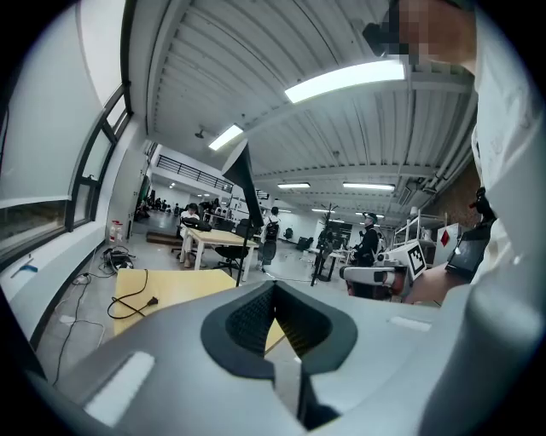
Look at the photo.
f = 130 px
> depth of the spot at pixel column 222, row 119
[m]
2.06 meters
> Tell me the distance from the viewpoint to the spot at pixel column 221, row 193. [m]
5.22 meters
> Hey, which is nearer the camera, the spot at pixel column 344, row 199 or the spot at pixel column 217, row 264?
the spot at pixel column 217, row 264
> From where the camera sits, does the spot at pixel column 356, row 186 lie nearer than the spot at pixel column 274, row 180?
yep
> How far is the spot at pixel column 221, row 193 away from the spot at pixel column 217, row 264? [m]
3.47 meters
